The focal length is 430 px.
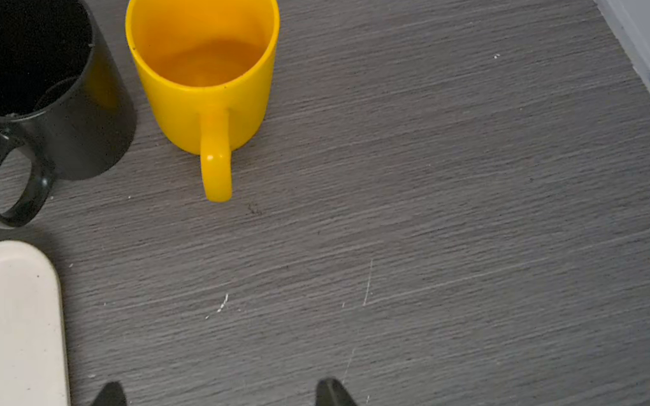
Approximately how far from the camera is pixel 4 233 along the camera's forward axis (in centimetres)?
24.9

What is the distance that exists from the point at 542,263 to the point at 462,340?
0.073m

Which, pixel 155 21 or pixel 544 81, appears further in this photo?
pixel 544 81

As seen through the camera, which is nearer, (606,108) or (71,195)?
(71,195)

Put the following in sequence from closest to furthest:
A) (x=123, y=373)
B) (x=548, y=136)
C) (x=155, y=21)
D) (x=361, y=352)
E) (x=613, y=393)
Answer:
(x=155, y=21)
(x=123, y=373)
(x=361, y=352)
(x=613, y=393)
(x=548, y=136)

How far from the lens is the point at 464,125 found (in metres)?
0.338

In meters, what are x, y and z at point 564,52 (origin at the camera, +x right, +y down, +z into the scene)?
(0.174, -0.110, 0.370)

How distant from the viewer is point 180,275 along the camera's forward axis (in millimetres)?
268

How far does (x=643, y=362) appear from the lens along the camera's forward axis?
0.318 metres

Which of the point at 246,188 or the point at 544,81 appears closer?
the point at 246,188

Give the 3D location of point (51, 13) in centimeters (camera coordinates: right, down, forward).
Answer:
(-16.0, -10.4, 21.3)

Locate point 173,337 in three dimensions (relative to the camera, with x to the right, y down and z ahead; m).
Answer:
(-0.096, 0.078, 0.259)

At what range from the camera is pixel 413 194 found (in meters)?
0.315

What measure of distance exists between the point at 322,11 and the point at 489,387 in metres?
0.266

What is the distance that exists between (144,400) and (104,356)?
35mm

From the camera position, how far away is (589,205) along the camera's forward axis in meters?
0.339

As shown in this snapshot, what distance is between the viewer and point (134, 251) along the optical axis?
26.5 centimetres

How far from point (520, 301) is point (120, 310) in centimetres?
25.0

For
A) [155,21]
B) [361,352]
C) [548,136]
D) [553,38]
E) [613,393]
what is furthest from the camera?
[553,38]

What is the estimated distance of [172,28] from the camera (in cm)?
24.4

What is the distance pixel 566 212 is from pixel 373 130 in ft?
0.440

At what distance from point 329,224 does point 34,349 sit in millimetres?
199

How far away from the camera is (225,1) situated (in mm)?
242
